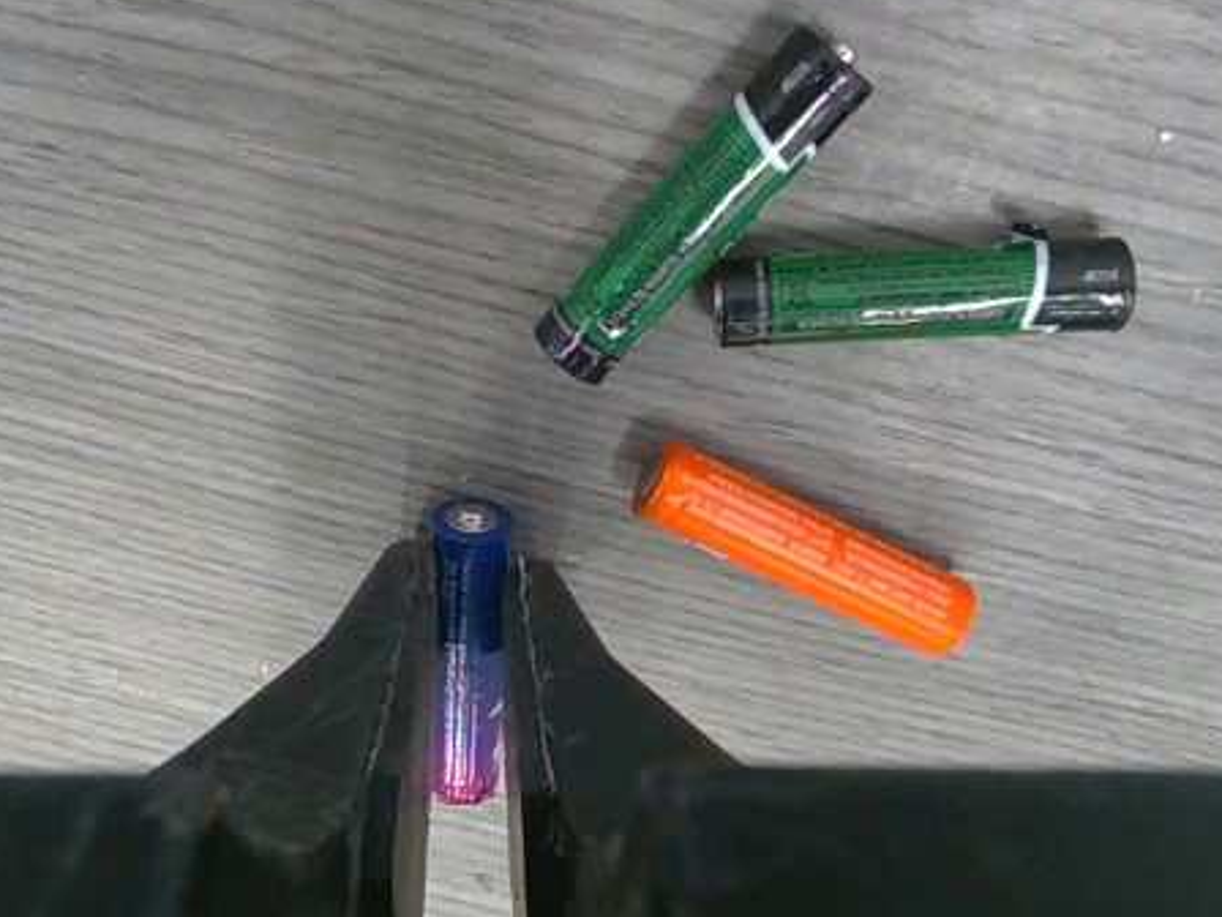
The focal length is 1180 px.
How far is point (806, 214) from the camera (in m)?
0.129
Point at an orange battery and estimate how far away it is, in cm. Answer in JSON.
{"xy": [707, 503], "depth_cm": 13.7}
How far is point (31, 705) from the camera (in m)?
0.171
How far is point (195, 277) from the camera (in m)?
0.138
